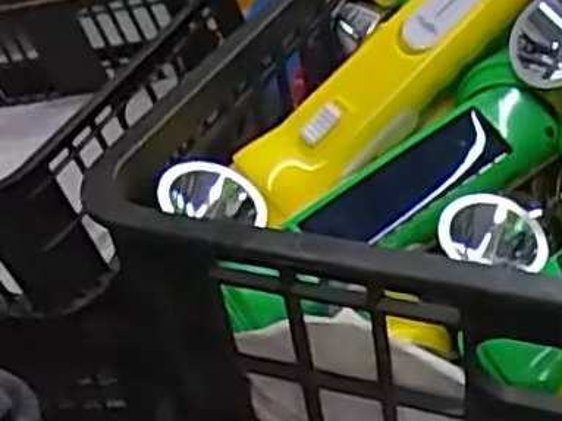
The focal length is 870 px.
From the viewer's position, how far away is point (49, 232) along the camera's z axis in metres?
0.727

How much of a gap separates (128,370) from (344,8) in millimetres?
574

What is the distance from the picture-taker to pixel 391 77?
1.274ft

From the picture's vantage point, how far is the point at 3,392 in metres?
0.325

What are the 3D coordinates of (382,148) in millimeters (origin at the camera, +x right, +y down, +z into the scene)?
(45, -28, 387)

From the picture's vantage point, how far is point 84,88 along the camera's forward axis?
1087 mm

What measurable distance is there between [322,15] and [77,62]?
2.120 ft

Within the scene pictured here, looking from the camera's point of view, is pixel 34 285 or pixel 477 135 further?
pixel 34 285

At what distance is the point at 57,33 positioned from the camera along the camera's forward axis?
3.446 feet

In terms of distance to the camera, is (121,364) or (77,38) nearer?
(121,364)

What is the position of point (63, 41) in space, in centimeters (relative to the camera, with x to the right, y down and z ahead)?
(-25.0, -19.8, 105.5)

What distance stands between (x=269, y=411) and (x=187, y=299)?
0.067 meters

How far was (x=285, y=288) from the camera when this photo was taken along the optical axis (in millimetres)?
308

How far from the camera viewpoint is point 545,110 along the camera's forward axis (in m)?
0.362

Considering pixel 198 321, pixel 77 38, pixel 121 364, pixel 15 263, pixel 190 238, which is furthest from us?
pixel 77 38

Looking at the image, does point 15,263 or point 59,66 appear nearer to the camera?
point 15,263

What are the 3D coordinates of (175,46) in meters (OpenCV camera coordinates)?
(-0.113, -0.180, 0.967)

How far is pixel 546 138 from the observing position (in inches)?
14.17

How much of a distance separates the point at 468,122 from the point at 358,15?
0.436 feet

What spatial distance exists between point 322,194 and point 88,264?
1.351 ft

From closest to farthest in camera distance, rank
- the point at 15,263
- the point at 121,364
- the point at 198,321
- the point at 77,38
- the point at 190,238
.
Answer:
the point at 190,238
the point at 198,321
the point at 15,263
the point at 121,364
the point at 77,38

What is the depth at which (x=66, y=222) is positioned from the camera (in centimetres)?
72.9

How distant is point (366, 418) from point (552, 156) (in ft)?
0.454
